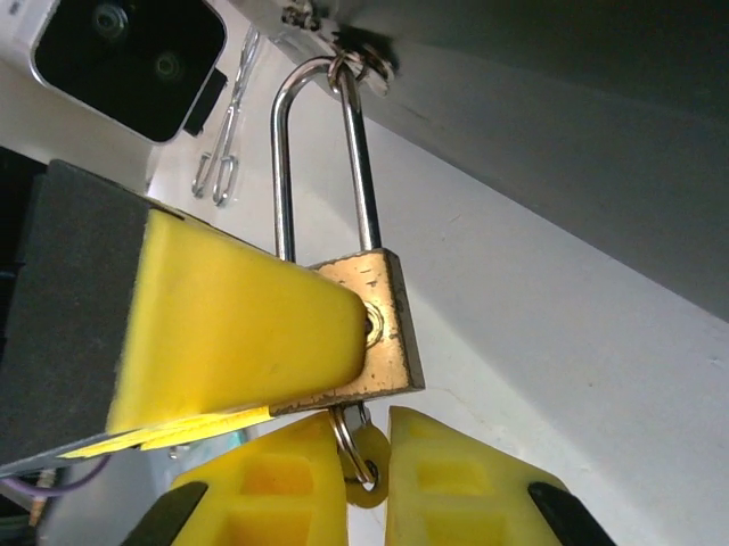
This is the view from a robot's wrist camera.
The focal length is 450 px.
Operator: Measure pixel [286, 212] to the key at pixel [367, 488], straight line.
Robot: about 5.9 centimetres
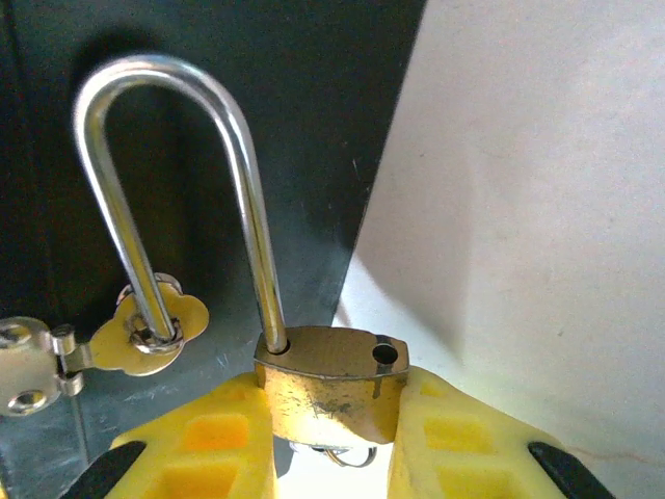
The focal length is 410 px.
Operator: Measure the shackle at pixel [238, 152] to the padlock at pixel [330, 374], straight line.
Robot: about 4.6 centimetres
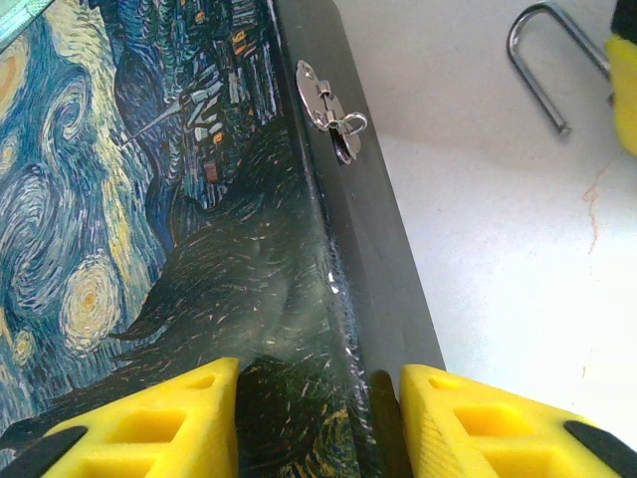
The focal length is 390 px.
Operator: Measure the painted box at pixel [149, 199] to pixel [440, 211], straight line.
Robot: about 11.1 centimetres
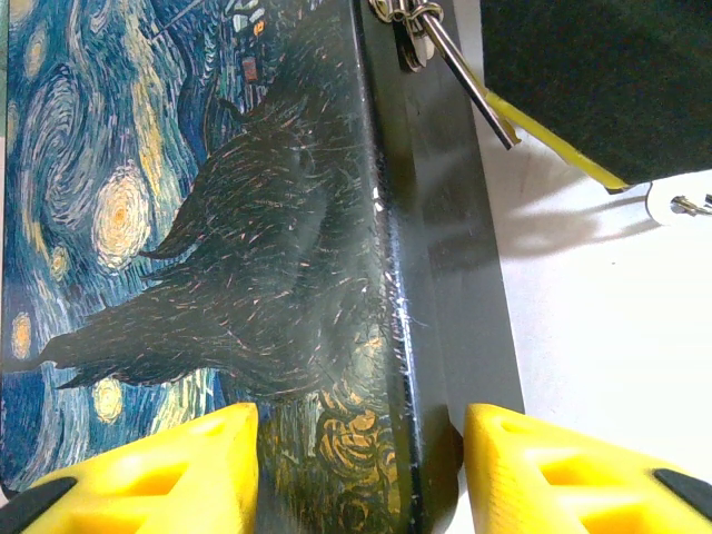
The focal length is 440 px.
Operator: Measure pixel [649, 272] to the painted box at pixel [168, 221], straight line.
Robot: about 13.9 centimetres
